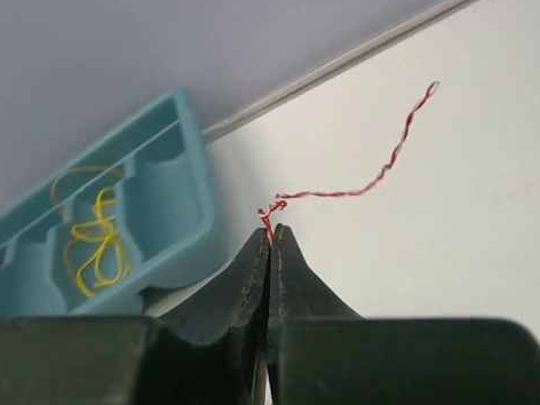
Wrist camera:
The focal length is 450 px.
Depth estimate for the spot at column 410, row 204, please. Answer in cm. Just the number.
45.9

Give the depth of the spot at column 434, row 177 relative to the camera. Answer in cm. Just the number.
46.0

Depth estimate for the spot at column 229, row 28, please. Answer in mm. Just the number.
599

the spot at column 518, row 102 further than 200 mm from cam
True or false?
true

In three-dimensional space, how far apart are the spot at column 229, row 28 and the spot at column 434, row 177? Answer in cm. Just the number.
33.7

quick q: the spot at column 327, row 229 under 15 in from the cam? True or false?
false

